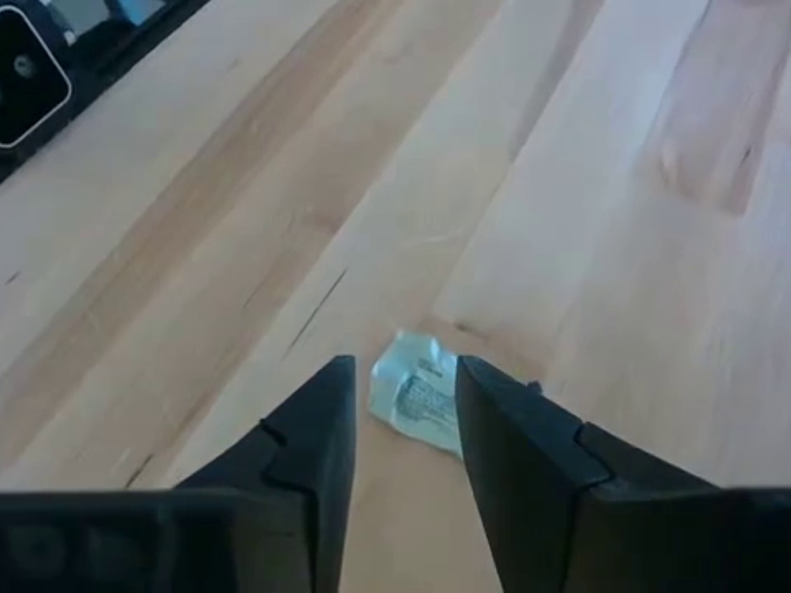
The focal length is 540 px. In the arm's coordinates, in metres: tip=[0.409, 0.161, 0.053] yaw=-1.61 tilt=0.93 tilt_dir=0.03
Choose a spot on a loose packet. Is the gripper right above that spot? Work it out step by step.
Loose packet: pixel (417, 396)
Spot straight below the gripper: (420, 464)
Gap right in the image ~ 0.000 m
Gap up in the image ~ 0.019 m
Image right, in the arm's axes = (cos(yaw), sin(yaw)) = (cos(-1.61), sin(-1.61)) = (-0.039, -0.999)
Image up, in the arm's axes = (-sin(yaw), cos(yaw)) = (0.999, -0.039)
Move = gap right * image right + gap up * image up = 0.000 * (-0.039, -0.999) + 0.019 * (0.999, -0.039) = (0.019, -0.001) m
New position = tip + move = (0.409, 0.161) + (0.019, -0.001) = (0.428, 0.160) m
Distance to move = sqrt(0.019**2 + (-0.001)**2) = 0.019 m
Lined up (within 0.02 m)? 0.019 < 0.02, so yes
